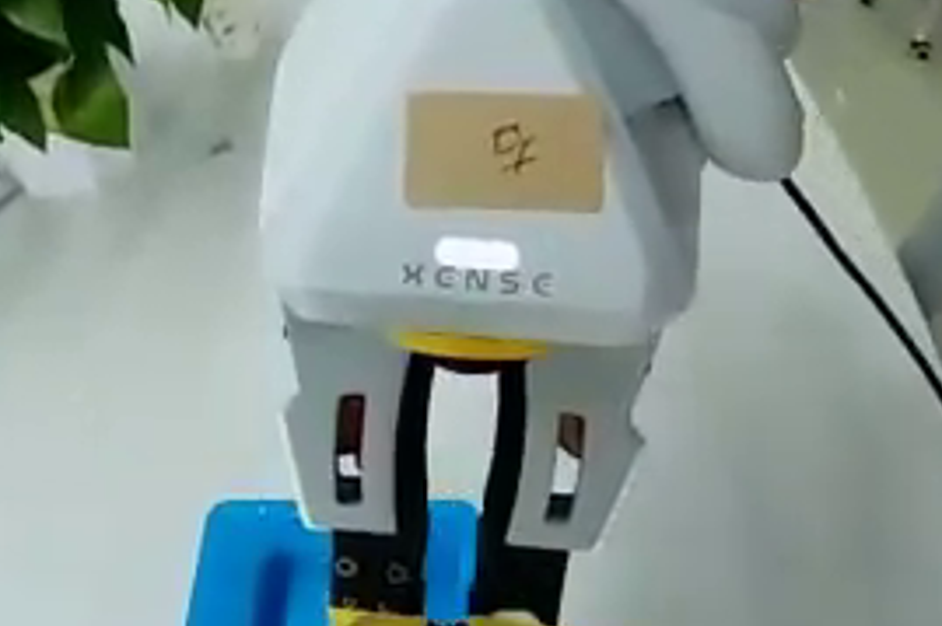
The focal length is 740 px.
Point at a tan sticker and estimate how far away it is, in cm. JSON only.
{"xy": [478, 145], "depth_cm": 9.4}
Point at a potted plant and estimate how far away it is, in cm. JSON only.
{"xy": [1, 40], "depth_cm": 41.9}
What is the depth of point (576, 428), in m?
0.161
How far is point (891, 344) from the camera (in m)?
0.357
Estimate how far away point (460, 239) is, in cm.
9.4
